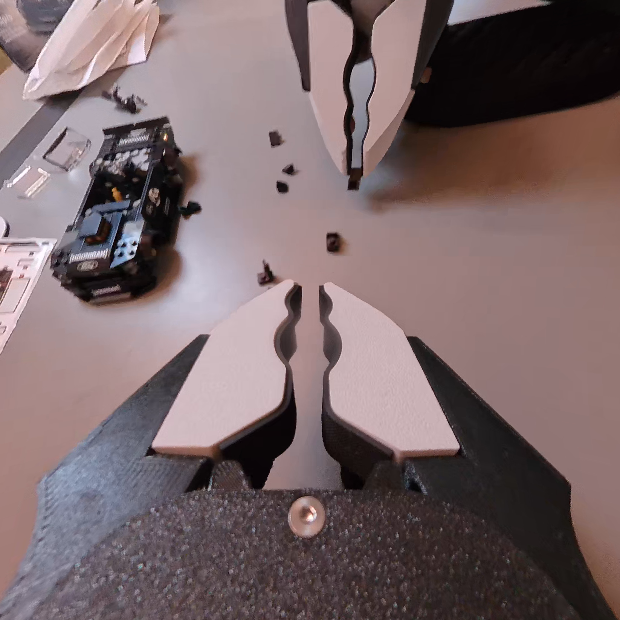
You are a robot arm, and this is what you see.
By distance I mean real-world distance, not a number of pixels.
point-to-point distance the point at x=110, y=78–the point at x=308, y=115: 0.301 metres
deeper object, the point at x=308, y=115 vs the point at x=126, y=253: the point at x=308, y=115
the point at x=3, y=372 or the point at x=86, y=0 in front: the point at x=3, y=372
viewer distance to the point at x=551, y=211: 0.199 metres
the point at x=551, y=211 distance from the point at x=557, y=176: 0.034 metres
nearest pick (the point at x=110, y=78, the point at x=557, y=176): the point at x=557, y=176
